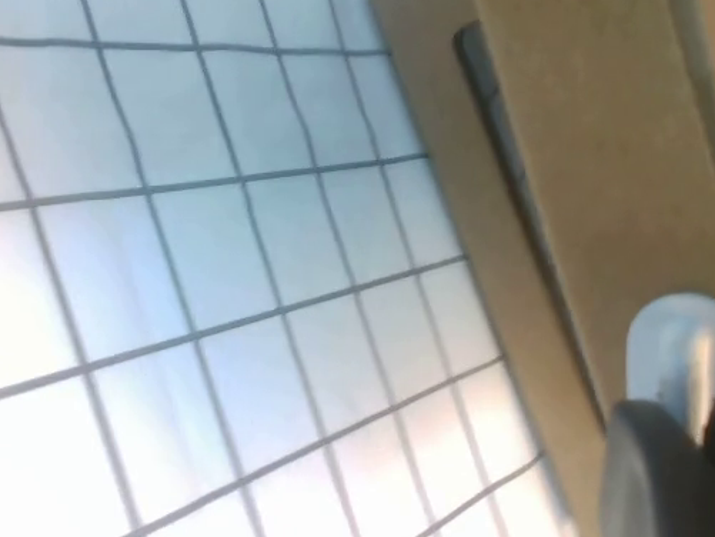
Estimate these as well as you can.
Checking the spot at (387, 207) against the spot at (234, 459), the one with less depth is the spot at (234, 459).
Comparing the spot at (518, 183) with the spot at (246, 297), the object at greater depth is the spot at (518, 183).
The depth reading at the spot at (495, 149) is 36.2 cm.
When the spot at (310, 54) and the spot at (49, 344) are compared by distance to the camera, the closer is the spot at (49, 344).
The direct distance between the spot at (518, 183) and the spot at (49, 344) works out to 20.0 cm.
